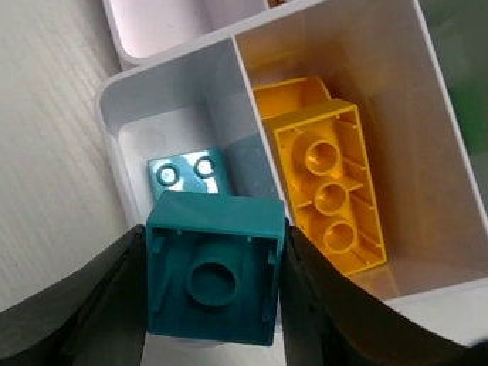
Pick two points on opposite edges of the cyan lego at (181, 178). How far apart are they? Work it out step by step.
True size ≈ 3.2 cm
Endpoints: (152, 184), (224, 170)
Size in the image = √((224 - 152)² + (184 - 170)²) = 73 px
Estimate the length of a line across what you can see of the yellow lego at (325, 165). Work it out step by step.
True size ≈ 6.5 cm
Endpoints: (308, 107), (357, 271)
Size in the image = √((357 - 308)² + (271 - 107)²) = 171 px
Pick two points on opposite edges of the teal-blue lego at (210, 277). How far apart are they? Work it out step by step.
True size ≈ 3.6 cm
Endpoints: (205, 338), (219, 195)
Size in the image = √((219 - 205)² + (338 - 195)²) = 144 px
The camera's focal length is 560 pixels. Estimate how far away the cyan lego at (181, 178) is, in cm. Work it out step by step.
Distance = focal length · true size / size in the image = 560 · 3.2 / 73 = 24.5 cm
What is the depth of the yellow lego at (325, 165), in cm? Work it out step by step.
Distance = focal length · true size / size in the image = 560 · 6.5 / 171 = 21.3 cm
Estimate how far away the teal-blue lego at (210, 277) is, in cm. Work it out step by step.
Distance = focal length · true size / size in the image = 560 · 3.6 / 144 = 14.0 cm
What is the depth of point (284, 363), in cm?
25.9
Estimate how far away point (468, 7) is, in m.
0.203
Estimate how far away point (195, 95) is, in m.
0.239
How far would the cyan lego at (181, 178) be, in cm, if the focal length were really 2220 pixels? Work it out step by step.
Distance = focal length · true size / size in the image = 2220 · 3.2 / 73 = 97.3 cm
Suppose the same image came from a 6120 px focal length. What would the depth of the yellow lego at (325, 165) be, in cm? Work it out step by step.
Distance = focal length · true size / size in the image = 6120 · 6.5 / 171 = 232.6 cm
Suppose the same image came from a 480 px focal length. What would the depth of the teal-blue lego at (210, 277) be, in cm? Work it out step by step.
Distance = focal length · true size / size in the image = 480 · 3.6 / 144 = 12.0 cm
